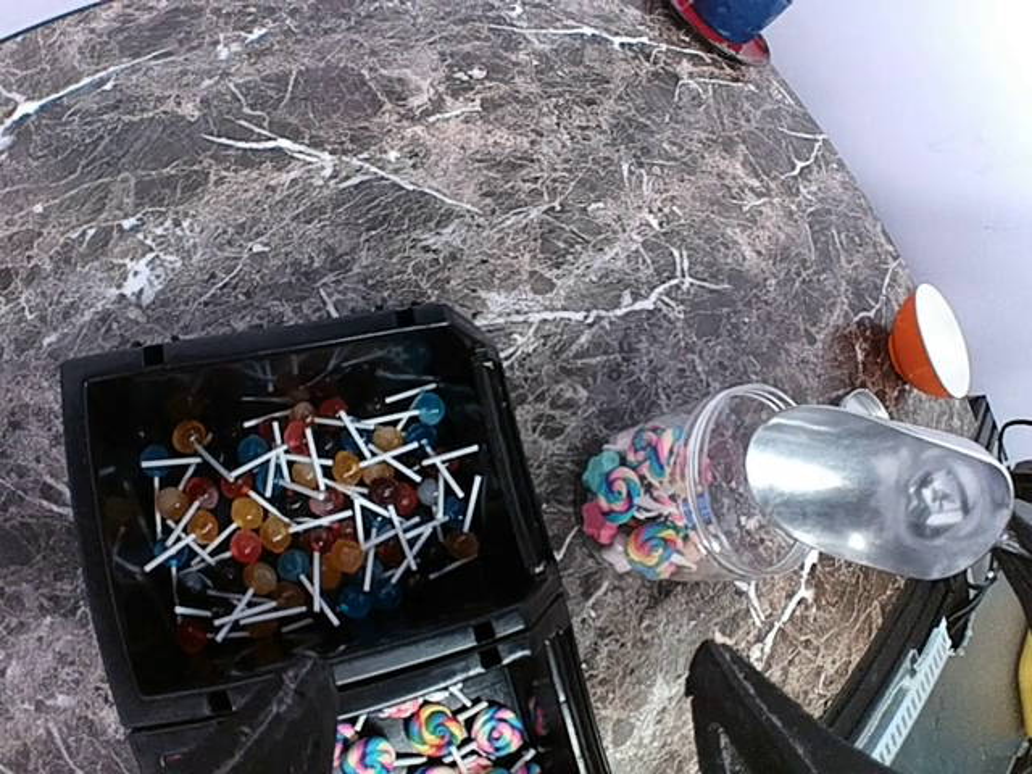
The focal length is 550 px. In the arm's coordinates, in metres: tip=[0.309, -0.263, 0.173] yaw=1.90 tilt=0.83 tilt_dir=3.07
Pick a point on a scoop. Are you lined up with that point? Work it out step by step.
Scoop: at (908, 500)
Where the gripper would land if lowered vertically: (413, 636)
Offset right in the picture ~ 0.152 m
Offset up in the picture ~ 0.033 m
Picture right, in the arm's axes = (cos(yaw), sin(yaw)) = (cos(1.90), sin(1.90)) = (-0.323, 0.946)
Picture up, in the arm's axes = (-sin(yaw), cos(yaw)) = (-0.946, -0.323)
Move = offset right * picture right + offset up * picture up = 0.152 * (-0.323, 0.946) + 0.033 * (-0.946, -0.323) = (-0.080, 0.133) m
Target = tip + move = (0.309, -0.263) + (-0.080, 0.133) = (0.229, -0.130) m
Length of the move = sqrt((-0.080)**2 + 0.133**2) = 0.155 m
Lined up (within 0.02 m)? 0.155 >= 0.02, so no
